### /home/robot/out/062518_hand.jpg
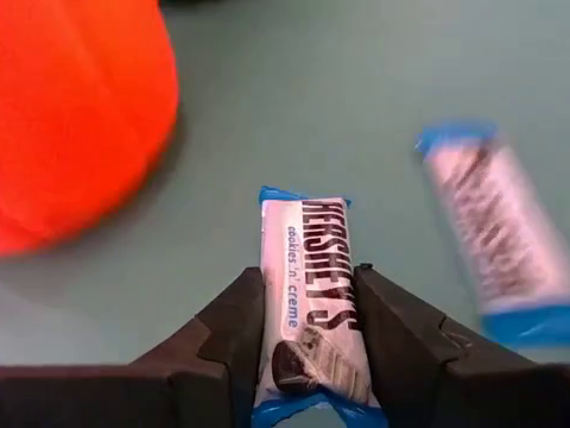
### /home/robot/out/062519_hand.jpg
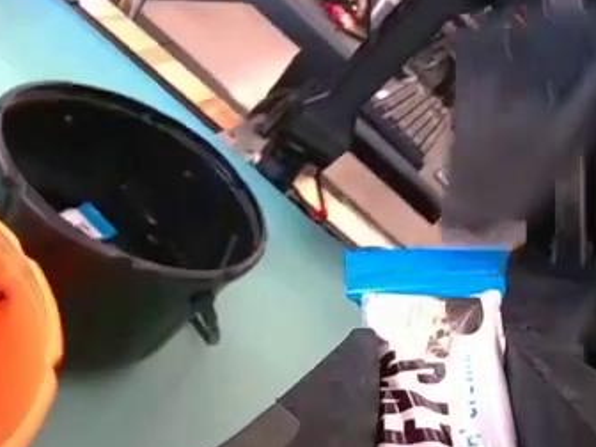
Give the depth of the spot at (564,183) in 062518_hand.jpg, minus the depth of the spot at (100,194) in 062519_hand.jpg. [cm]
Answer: -33.9
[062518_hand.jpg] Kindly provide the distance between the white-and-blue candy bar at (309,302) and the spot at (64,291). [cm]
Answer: 11.6
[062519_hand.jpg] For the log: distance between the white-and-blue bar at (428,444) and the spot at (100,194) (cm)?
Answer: 44.3
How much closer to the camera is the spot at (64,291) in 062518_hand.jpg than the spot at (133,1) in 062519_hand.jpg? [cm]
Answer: 104.3
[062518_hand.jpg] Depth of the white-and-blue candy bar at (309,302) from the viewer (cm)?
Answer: 9.0
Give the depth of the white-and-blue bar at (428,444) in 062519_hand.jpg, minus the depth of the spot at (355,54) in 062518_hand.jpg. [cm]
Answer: -12.0
